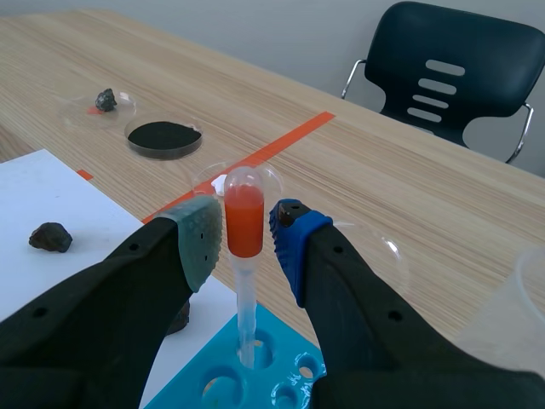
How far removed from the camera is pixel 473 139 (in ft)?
4.295

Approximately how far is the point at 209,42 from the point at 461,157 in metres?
1.059

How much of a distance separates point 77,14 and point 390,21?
799mm

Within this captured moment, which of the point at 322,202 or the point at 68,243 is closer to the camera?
the point at 68,243

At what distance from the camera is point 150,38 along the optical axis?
0.654 meters

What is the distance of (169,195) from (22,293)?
138mm

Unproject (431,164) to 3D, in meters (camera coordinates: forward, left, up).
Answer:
(0.422, -0.195, 0.049)

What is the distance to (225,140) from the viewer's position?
0.409 meters

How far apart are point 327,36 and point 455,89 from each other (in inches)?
18.37

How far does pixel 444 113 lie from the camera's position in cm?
103.5

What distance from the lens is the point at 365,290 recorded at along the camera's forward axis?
0.227 feet

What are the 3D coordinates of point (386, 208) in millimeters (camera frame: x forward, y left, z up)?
(346, -112, -6)

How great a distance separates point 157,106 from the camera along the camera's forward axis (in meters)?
0.452

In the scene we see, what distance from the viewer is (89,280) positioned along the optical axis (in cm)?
6.7

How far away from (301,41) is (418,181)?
96.3cm

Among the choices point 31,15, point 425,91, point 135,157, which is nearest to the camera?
point 135,157

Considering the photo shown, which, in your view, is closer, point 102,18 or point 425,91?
point 102,18

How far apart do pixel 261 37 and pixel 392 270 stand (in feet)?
3.677

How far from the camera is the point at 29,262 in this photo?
248mm

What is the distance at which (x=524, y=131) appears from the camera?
87.5 centimetres

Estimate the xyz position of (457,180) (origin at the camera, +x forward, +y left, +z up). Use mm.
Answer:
(401, -218, 27)

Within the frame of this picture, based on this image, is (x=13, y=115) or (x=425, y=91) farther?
(x=425, y=91)

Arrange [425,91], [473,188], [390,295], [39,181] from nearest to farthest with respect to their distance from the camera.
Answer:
[390,295] < [39,181] < [473,188] < [425,91]
